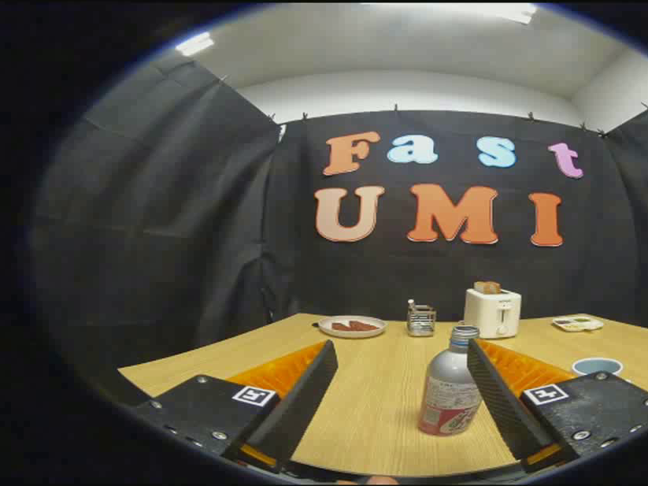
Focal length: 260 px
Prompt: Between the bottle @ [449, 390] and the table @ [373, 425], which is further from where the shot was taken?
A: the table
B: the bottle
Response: A

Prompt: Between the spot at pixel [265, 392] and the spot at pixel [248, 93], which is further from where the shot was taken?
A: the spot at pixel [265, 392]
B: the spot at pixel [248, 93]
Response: B

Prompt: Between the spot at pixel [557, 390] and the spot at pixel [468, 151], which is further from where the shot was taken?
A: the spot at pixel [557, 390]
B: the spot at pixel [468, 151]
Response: B

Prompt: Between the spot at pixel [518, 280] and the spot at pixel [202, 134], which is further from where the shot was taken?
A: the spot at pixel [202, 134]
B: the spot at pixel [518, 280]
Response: A

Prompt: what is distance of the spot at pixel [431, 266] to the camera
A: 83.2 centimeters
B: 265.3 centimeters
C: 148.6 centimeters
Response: A

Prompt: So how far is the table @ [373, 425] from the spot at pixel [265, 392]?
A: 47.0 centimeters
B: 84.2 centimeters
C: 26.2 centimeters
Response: C

